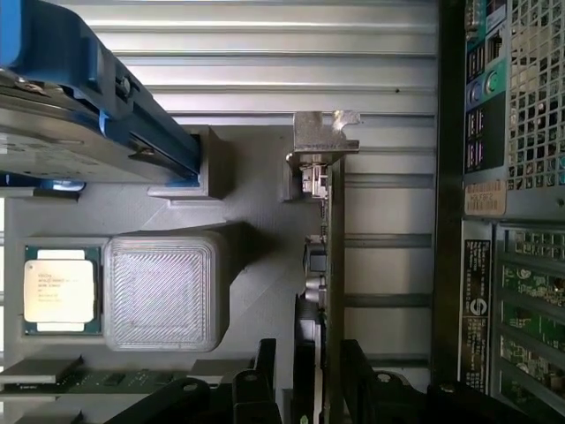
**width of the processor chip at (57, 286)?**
~42 millimeters

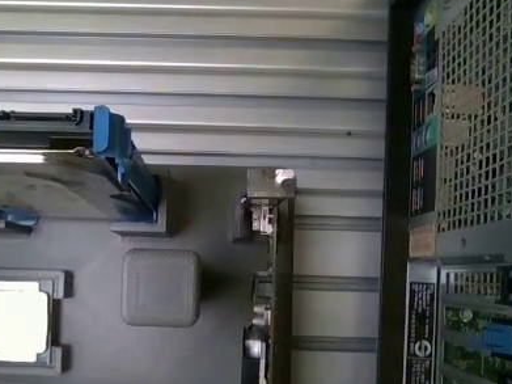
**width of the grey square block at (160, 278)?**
~29 millimeters

